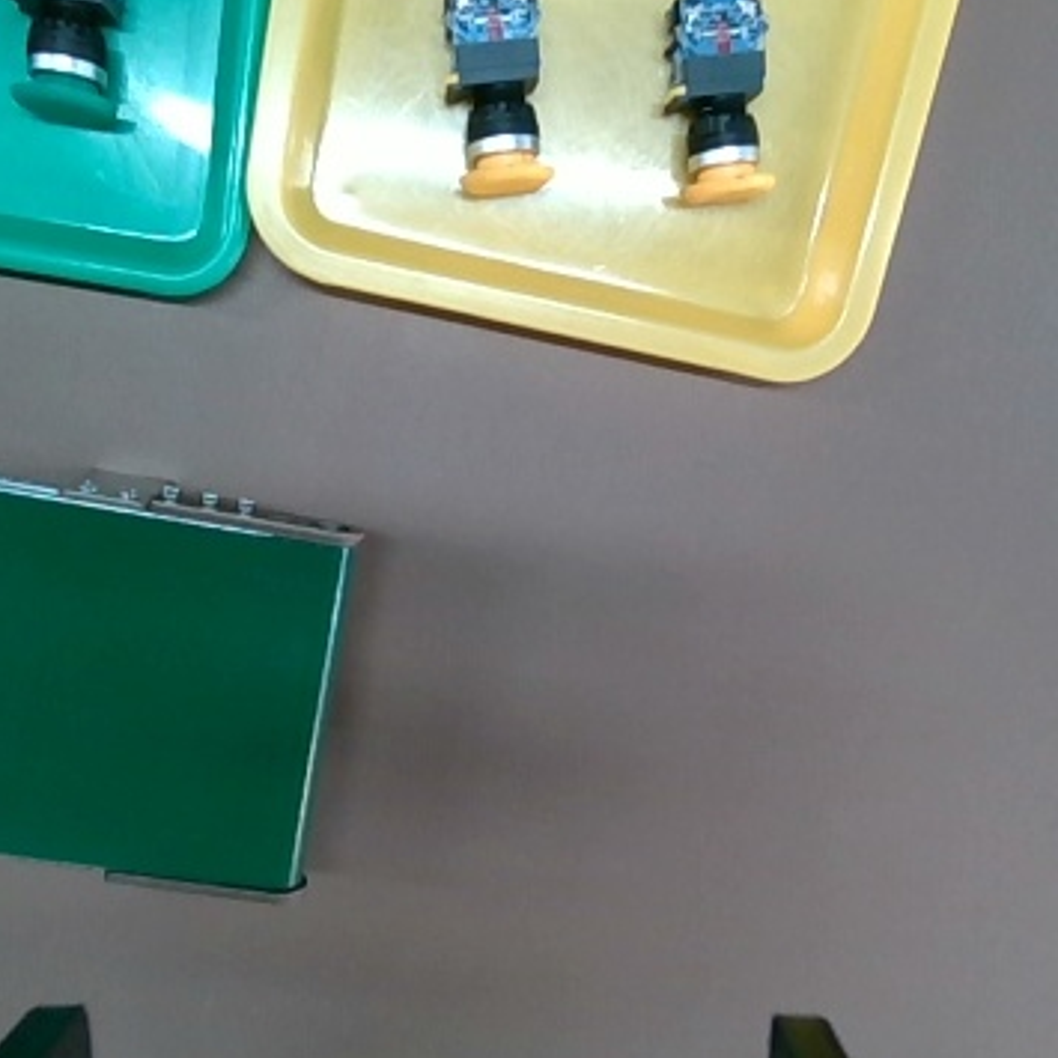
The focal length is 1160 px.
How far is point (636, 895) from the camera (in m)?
0.579
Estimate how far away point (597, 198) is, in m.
0.493
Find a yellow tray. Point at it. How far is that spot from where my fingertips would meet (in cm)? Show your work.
Where the fingertips would meet: at (441, 1044), depth ≈ 16.4 cm
Yellow tray: at (758, 290), depth ≈ 51.0 cm
Ahead = object depth − fingertip depth = 51.0 − 16.4 = 34.6 cm
Right of the fingertips ≈ 11.8 cm
Down from the fingertips ≈ -20.8 cm
Total distance = √(ahead² + right² + down²) = √(34.6² + 11.8² + (-20.8)²) = 42.1 cm
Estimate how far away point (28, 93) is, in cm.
44.4
